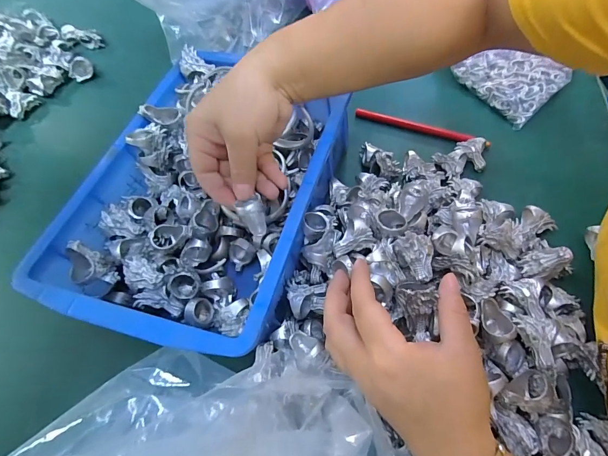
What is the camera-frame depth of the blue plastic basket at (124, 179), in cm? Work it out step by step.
Edge pixels: (178, 67), (75, 320)
Actual size across the line of sight ≈ 27.5 cm
Apparent size = √((178 − 75)² + (320 − 67)²) = 273 px
Focal length ≈ 340 px
Distance = focal length × actual size / apparent size = 340 × 27.5 / 273 = 34.2 cm
